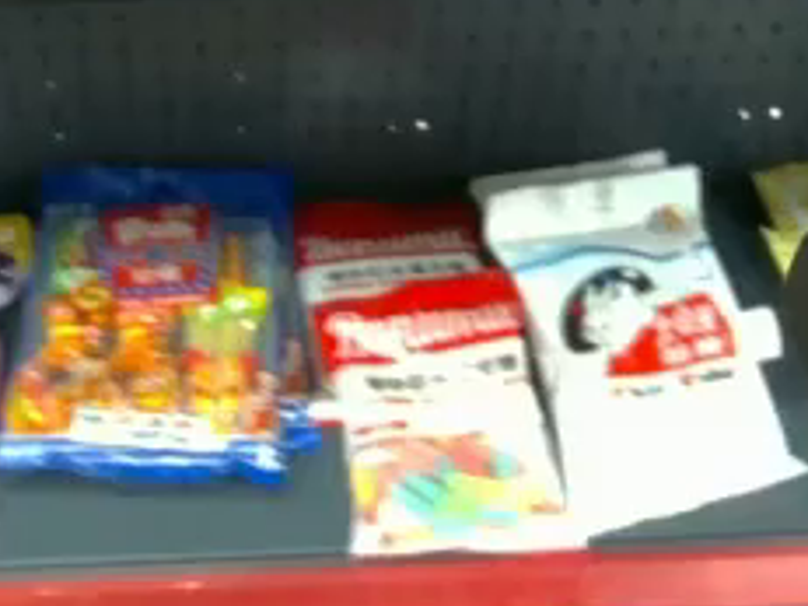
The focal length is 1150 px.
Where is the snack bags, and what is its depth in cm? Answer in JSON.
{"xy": [162, 320], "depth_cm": 67.2}
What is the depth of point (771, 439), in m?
0.635
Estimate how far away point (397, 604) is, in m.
0.611
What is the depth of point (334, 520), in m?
0.617
